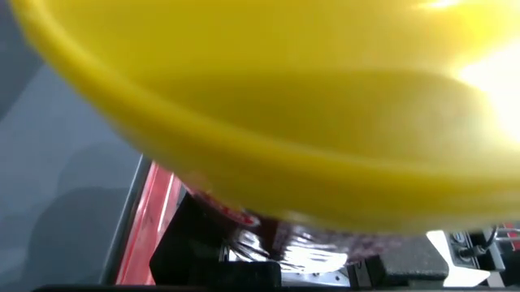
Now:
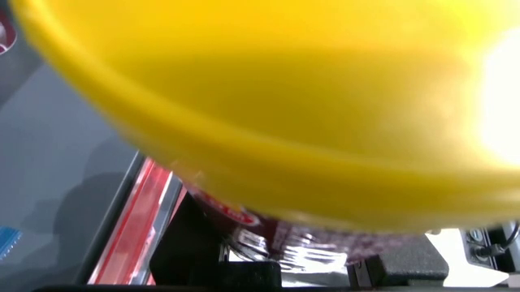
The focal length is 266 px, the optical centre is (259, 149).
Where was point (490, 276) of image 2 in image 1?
[475, 275]
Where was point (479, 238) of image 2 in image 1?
[462, 240]
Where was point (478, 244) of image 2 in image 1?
[461, 245]
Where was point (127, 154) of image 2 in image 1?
[113, 220]
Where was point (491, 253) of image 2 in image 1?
[473, 254]
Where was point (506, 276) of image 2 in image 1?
[488, 275]
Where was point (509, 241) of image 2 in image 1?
[488, 243]
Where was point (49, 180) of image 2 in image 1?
[25, 267]
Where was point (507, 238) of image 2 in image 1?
[487, 240]
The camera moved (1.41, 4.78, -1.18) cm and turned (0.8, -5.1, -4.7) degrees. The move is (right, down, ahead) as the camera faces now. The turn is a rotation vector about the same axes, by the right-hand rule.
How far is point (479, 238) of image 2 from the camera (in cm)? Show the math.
Match in image 1: (462, 240)
Lens distortion: small
With the camera's turn undone = (462, 240) rotated by (-0.8, 5.1, 4.7) degrees = (494, 270)
Shift in y = 270 - 238 = 32 px
Pixels from centre = 270 - 149 = 121 px
Depth = (focal length × move down - pixels from centre × move ahead) / shift = (266 × 4.78 - 121 × (-1.18)) / 32 = (1271.48 - (-142.78)) / 32 = 1414.26 / 32 = 44.2 cm
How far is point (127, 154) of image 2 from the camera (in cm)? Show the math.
Match in image 1: (113, 220)
Lens distortion: small
With the camera's turn undone = (113, 220) rotated by (-0.8, 5.1, 4.7) degrees = (137, 210)
Shift in y = 210 - 154 = 56 px
Pixels from centre = 210 - 149 = 61 px
Depth = (focal length × move down - pixels from centre × move ahead) / shift = (266 × 4.78 - 61 × (-1.18)) / 56 = (1271.48 - (-71.98)) / 56 = 1343.46 / 56 = 24.0 cm
